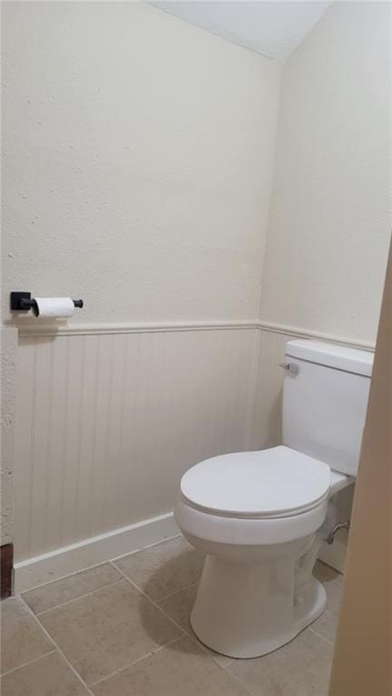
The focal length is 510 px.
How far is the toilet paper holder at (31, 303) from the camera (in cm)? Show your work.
Edges: (9, 297), (82, 307)
Real span ≈ 20.7 cm
Span in the image = √((82 − 9)² + (307 − 297)²) = 74 px
Distance = focal length × real span / span in the image = 510 × 20.7 / 74 = 142.7 cm
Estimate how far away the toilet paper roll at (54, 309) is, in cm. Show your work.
Edges: (36, 308), (75, 308)
Real span ≈ 10.9 cm
Span in the image = 75 − 36 = 39 px
Distance = focal length × real span / span in the image = 510 × 10.9 / 39 = 142.5 cm
